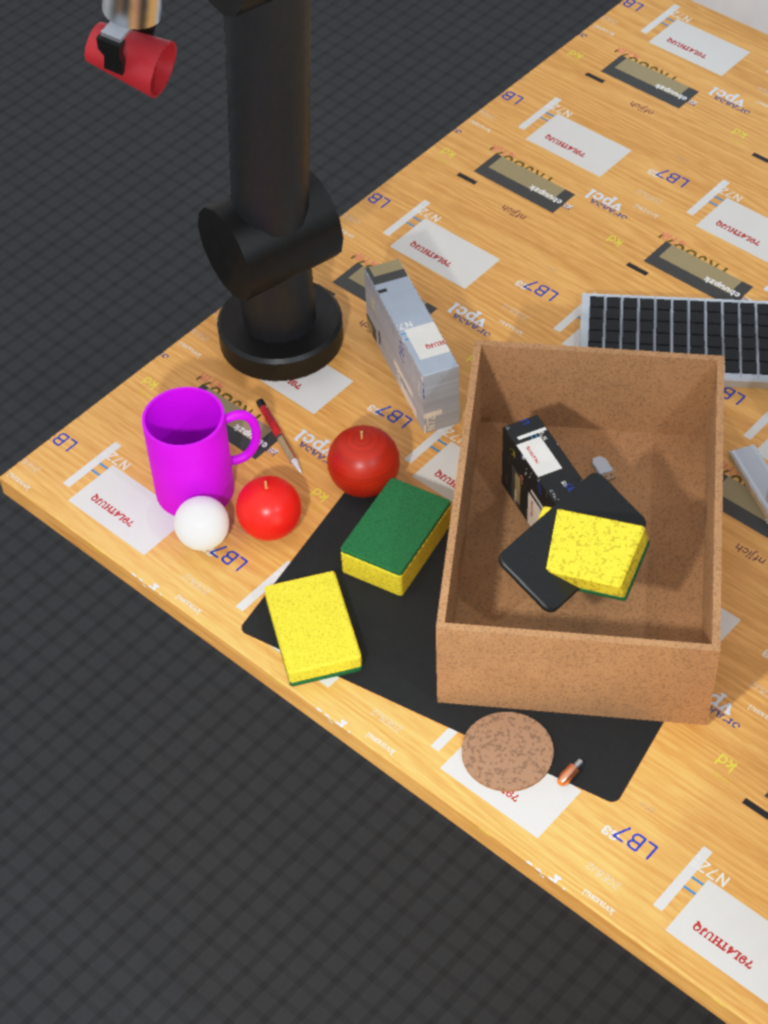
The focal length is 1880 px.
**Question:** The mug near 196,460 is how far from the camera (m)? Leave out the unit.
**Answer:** 1.92

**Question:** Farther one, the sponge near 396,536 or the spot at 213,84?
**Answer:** spot at 213,84

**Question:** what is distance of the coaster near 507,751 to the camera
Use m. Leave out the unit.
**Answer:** 1.78

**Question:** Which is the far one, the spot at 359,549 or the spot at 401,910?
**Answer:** spot at 401,910

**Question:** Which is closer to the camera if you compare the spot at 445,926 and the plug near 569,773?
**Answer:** plug near 569,773

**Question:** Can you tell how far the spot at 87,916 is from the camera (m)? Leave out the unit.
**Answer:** 2.72

